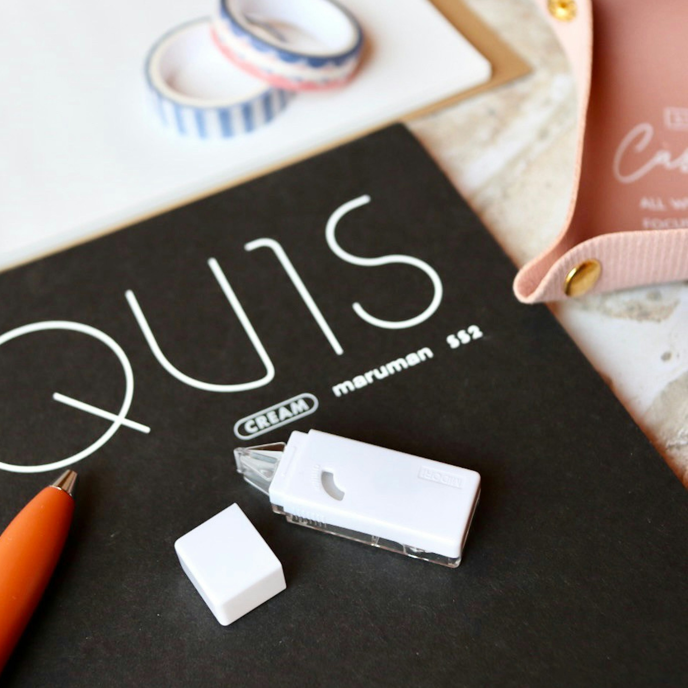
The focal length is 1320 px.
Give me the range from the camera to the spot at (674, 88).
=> Around 33.2 cm.
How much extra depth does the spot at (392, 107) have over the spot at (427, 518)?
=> Around 9.5 cm.
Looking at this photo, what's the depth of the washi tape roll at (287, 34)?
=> Around 38.4 cm.
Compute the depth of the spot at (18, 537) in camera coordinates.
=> Around 28.0 cm.
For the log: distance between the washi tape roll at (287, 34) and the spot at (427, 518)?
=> Around 17.0 cm.
